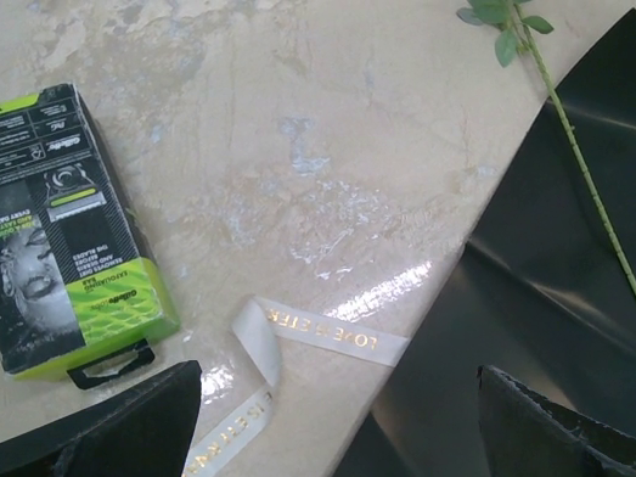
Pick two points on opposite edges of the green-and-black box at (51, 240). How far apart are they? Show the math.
True span: about 18.4 cm
Opposite edges: (0, 104), (96, 359)
Apparent span = sqrt((96 - 0)^2 + (359 - 104)^2) = 272 px
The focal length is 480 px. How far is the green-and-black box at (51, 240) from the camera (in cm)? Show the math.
Distance = focal length * true span / apparent span = 480 * 18.4 / 272 = 32.5 cm
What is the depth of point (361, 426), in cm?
35.8
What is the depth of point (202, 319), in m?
0.360
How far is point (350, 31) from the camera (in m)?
0.432
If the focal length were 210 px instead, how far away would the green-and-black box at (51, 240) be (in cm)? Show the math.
Distance = focal length * true span / apparent span = 210 * 18.4 / 272 = 14.2 cm
